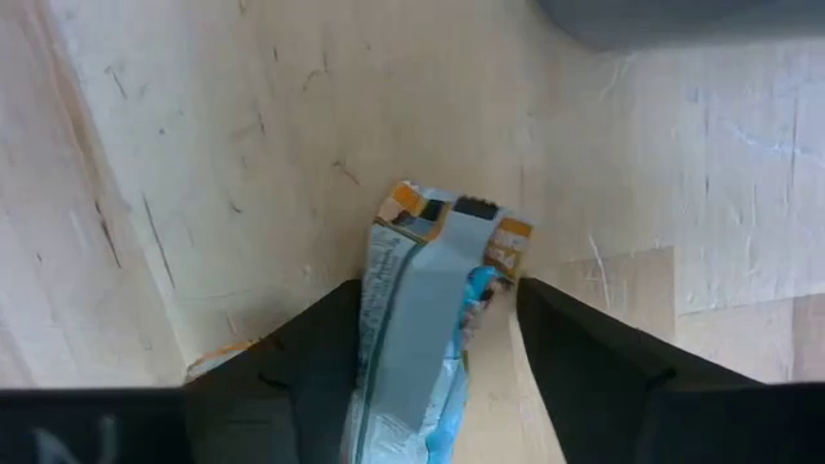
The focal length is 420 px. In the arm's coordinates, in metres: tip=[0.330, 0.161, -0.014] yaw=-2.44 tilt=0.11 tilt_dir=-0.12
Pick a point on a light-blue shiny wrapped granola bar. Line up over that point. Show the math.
Light-blue shiny wrapped granola bar: at (426, 297)
Going straight down, the gripper lands at: (450, 300)
Offset right in the image ≈ -0.005 m
Offset up in the image ≈ 0.011 m
Image right, in the arm's axes = (cos(yaw), sin(yaw)) = (cos(-2.44), sin(-2.44)) = (-0.764, -0.645)
Image up, in the arm's axes = (-sin(yaw), cos(yaw)) = (0.645, -0.764)
Move = offset right × image right + offset up × image up = -0.005 × (-0.764, -0.645) + 0.011 × (0.645, -0.764) = (0.011, -0.005) m
New position = tip + move = (0.330, 0.161) + (0.011, -0.005) = (0.341, 0.156) m
Distance to move = √(0.011² + (-0.005)²) = 0.012 m
Lined up already (within 0.02 m)? 0.012 < 0.02, so yes
